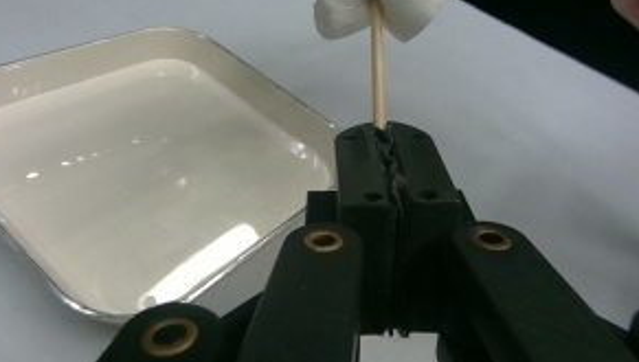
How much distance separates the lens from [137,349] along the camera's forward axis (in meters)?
0.057

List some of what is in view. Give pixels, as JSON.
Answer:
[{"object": "thin wooden skewer", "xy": [378, 88]}]

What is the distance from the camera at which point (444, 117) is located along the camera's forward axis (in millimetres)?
326

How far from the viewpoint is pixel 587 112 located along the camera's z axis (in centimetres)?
38.9

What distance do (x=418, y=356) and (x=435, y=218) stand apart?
134 millimetres

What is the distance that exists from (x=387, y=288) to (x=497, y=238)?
0.020 meters

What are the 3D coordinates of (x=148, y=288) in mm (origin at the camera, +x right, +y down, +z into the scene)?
(-64, 40, 184)

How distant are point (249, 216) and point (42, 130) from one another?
0.105 metres

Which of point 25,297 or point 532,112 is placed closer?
point 25,297

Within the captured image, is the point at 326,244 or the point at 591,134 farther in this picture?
the point at 591,134

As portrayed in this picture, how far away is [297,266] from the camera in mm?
69

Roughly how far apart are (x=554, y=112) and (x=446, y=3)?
17.9cm

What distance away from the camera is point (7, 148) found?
213 millimetres

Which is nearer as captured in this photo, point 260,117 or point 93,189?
point 93,189

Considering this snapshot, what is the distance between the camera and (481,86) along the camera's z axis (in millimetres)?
371

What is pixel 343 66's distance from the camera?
0.337 m

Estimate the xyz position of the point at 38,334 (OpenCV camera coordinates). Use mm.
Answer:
(-94, 51, 165)

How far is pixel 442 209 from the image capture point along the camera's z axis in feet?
0.259
